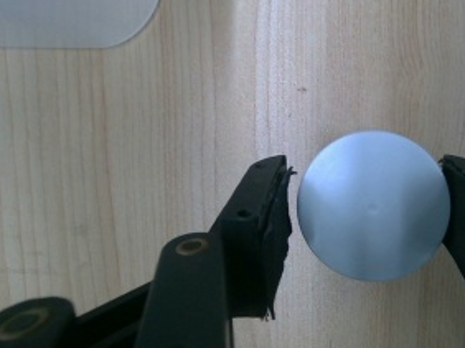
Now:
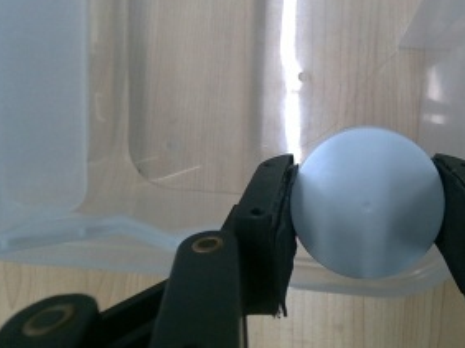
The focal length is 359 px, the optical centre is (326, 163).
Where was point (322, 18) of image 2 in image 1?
out of view
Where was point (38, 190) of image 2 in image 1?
out of view
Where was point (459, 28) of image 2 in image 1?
out of view
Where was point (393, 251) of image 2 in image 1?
moved
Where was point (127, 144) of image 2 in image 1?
out of view
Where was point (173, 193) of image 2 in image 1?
out of view
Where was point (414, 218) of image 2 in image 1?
moved
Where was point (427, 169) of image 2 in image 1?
moved
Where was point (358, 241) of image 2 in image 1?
moved
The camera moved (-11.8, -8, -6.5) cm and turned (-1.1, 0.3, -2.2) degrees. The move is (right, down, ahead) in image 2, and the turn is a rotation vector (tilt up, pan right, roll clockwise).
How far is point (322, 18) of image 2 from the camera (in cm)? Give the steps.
Same point in image 1: out of view, so can't triangulate
Depth ≈ 20.3 cm
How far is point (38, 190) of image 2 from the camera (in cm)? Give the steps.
Same point in image 1: out of view, so can't triangulate
Depth ≈ 22.8 cm
